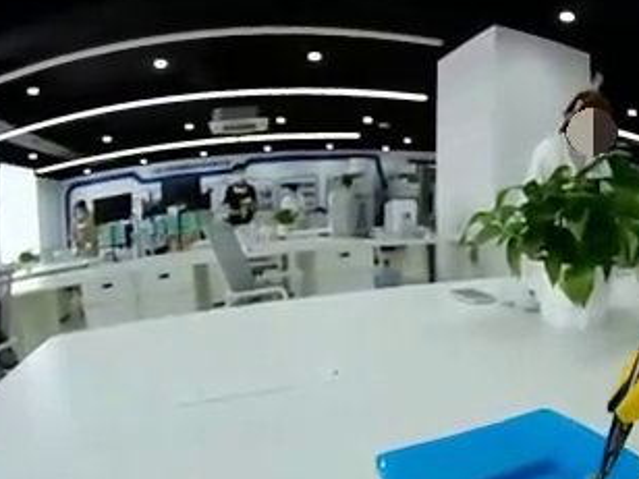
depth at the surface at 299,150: 554 cm
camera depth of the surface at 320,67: 468 cm
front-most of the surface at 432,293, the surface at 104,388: the surface at 104,388
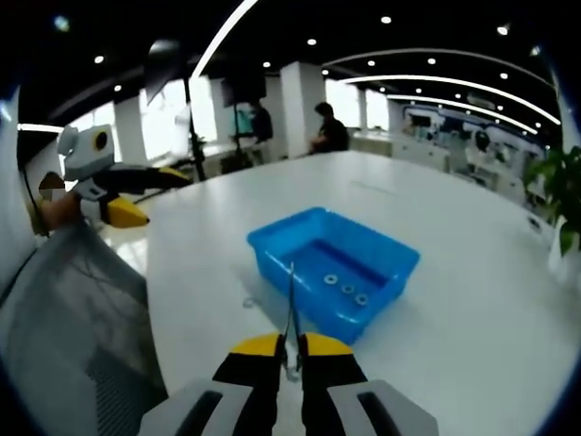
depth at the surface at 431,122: 374 cm
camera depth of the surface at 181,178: 24 cm
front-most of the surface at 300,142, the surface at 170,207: the surface at 170,207
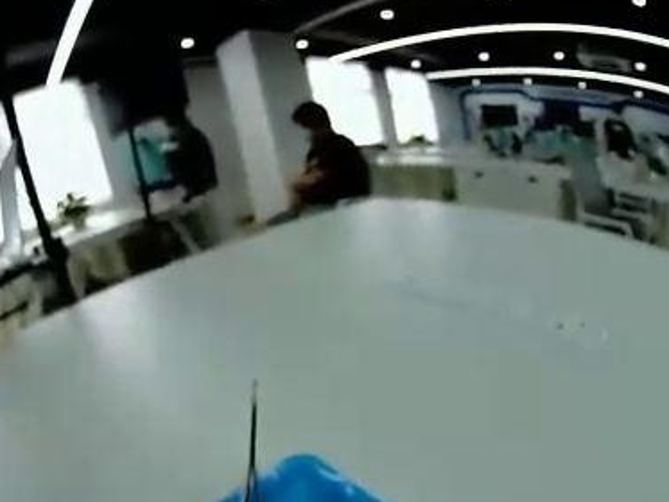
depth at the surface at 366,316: 41 cm
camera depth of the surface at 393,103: 588 cm
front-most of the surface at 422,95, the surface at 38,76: the surface at 38,76
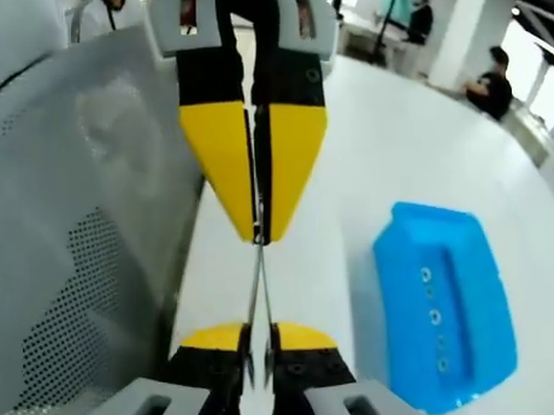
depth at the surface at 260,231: 9 cm
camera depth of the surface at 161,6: 7 cm
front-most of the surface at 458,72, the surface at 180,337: the surface at 180,337
